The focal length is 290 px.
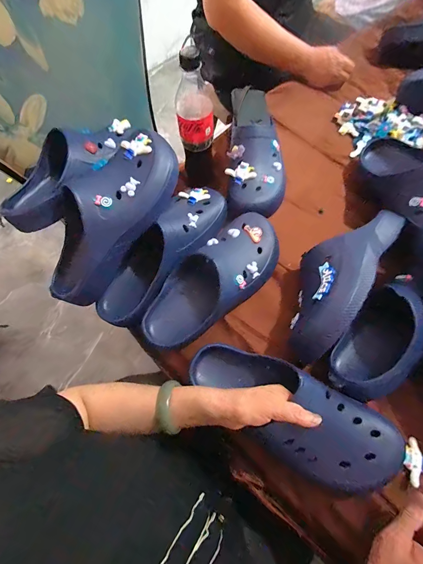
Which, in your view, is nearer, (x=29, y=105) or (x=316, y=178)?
(x=29, y=105)

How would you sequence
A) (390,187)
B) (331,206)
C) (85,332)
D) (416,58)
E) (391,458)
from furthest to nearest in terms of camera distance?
(85,332)
(416,58)
(331,206)
(390,187)
(391,458)

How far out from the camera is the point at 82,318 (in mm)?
1125

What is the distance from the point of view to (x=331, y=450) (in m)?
0.354

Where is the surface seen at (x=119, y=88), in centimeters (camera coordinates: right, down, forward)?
(-18.6, -38.9, 58.3)

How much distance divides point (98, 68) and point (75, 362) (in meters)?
0.918

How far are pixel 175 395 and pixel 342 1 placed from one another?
5.205 ft

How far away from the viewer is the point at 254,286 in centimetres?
48.9

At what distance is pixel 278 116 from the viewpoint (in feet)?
2.350

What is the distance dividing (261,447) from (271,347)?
0.144m

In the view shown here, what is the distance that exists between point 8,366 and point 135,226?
989 millimetres

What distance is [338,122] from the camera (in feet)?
2.207

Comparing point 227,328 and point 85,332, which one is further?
point 85,332

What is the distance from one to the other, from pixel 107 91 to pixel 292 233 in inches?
17.96

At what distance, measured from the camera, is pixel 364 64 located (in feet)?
2.516

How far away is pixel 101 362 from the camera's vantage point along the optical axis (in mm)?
1083

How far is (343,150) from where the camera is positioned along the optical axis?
0.665 meters

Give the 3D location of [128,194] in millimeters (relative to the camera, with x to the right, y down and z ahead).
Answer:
(-116, -122, 405)

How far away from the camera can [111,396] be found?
38.4 cm

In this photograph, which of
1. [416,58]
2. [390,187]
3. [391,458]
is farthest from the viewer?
[416,58]

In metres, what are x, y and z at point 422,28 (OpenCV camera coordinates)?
(0.521, -0.628, 0.716)

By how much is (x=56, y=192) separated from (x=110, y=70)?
11.58 inches

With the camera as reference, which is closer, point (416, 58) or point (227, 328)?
point (227, 328)
